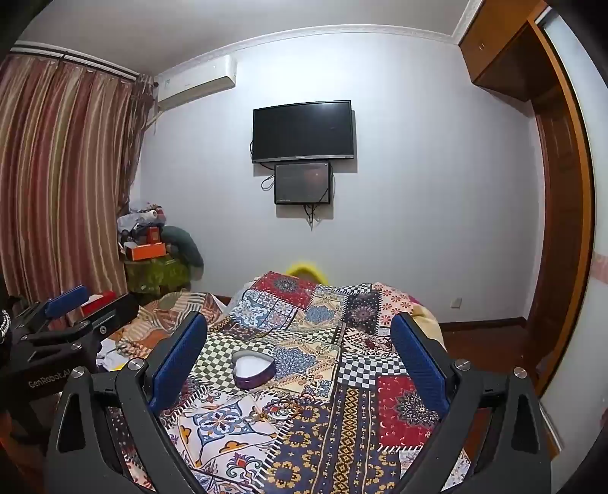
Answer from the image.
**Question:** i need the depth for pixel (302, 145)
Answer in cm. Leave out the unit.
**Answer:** 150.8

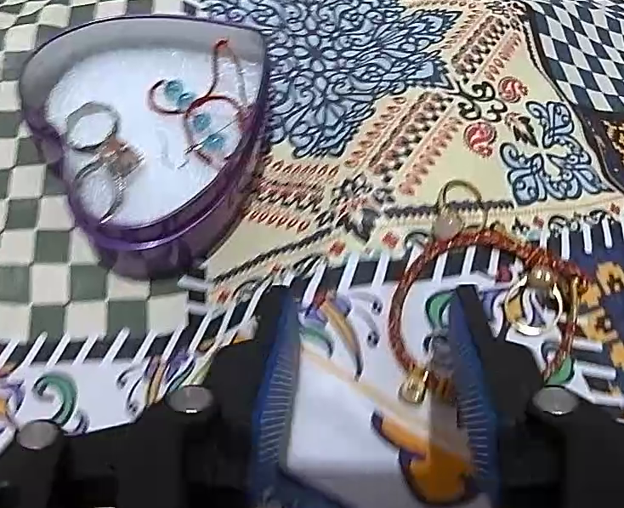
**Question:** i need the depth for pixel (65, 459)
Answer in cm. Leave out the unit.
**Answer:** 7.5

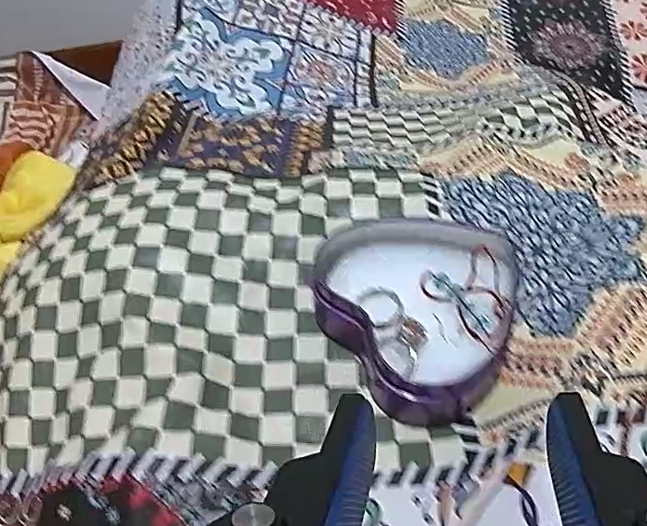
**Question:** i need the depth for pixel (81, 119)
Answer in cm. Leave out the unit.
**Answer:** 84.6

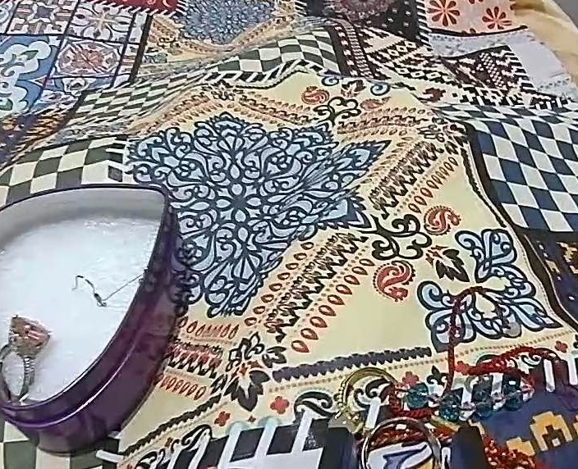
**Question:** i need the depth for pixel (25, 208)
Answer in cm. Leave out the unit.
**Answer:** 19.9

